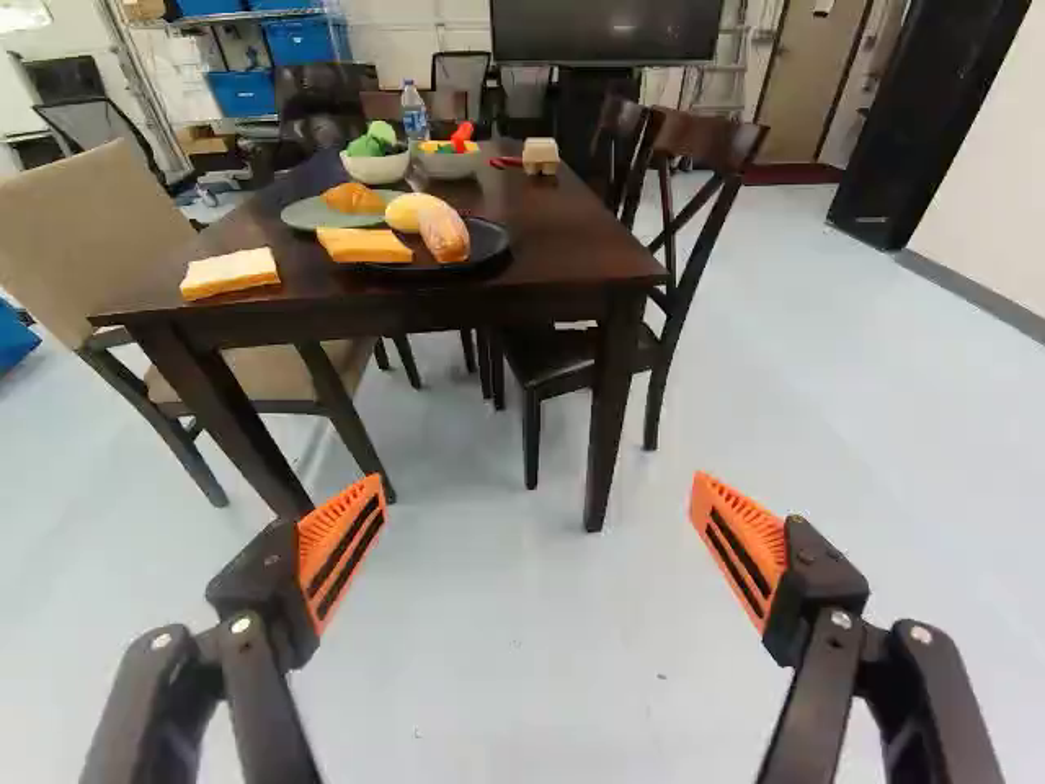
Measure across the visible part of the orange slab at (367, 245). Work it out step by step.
Actual span ≈ 11.8 cm
Edges: (320, 244), (406, 247)
Span in the image = √((406 - 320)² + (247 - 244)²) = 86 px
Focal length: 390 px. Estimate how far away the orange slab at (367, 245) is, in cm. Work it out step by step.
Distance = focal length × actual span / span in the image = 390 × 11.8 / 86 = 53.5 cm
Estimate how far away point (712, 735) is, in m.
0.735
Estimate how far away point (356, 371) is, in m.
0.919
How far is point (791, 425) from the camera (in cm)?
133.8
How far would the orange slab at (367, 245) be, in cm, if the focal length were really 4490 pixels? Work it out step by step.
Distance = focal length × actual span / span in the image = 4490 × 11.8 / 86 = 616.1 cm
